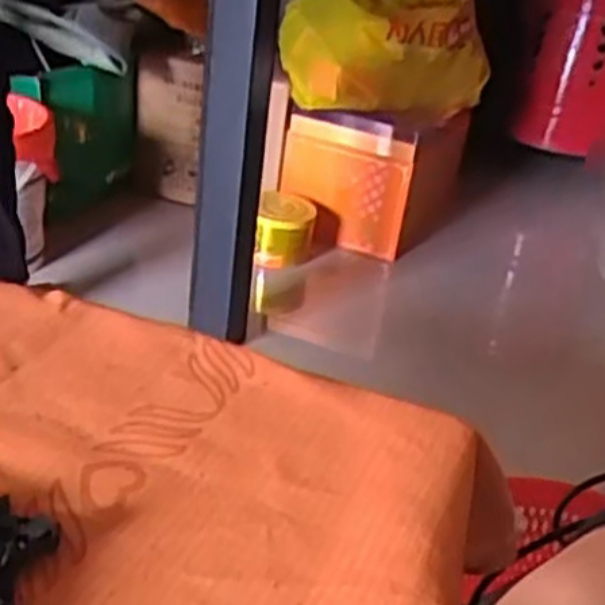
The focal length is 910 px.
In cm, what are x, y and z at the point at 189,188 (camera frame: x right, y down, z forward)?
(-24.2, -24.3, 195.9)

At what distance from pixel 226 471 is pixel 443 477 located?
0.334ft

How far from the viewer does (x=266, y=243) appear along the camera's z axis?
1.702 meters

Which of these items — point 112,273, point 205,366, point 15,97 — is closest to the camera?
point 205,366

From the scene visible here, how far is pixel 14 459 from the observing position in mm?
404

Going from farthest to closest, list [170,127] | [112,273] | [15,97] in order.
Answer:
[170,127] → [112,273] → [15,97]

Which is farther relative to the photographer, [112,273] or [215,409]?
[112,273]

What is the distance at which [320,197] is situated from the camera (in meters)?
1.826

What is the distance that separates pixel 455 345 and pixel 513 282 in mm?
261

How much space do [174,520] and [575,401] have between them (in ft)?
6.137

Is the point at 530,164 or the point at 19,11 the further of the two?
the point at 530,164

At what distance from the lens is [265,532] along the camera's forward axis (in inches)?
15.14

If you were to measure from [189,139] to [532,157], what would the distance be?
837 mm

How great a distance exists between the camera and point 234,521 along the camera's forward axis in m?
0.387

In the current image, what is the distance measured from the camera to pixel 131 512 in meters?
0.385

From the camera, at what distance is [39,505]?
38.2cm

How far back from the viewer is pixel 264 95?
61.88 inches

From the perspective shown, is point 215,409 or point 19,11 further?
point 19,11

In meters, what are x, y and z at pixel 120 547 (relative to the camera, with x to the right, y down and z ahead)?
(-0.075, 0.101, 0.366)

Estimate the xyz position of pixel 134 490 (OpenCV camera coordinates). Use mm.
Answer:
(-75, 84, 398)

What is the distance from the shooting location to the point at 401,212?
6.060 ft

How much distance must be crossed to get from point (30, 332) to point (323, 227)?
133.7cm

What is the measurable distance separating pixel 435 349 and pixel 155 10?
34.91 inches
